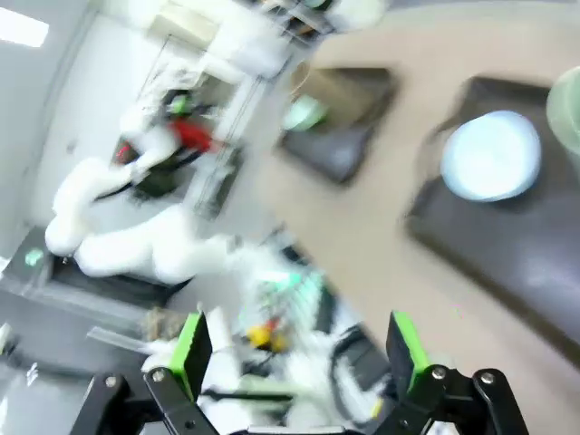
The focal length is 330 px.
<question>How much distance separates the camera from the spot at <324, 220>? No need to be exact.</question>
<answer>Approximately 68 centimeters</answer>
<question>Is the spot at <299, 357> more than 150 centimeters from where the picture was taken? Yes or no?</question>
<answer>No</answer>
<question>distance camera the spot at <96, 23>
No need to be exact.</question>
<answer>Approximately 303 centimeters</answer>
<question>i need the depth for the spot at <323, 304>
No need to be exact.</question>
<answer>Approximately 80 centimeters</answer>
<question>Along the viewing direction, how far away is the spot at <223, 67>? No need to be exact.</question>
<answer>Approximately 394 centimeters</answer>
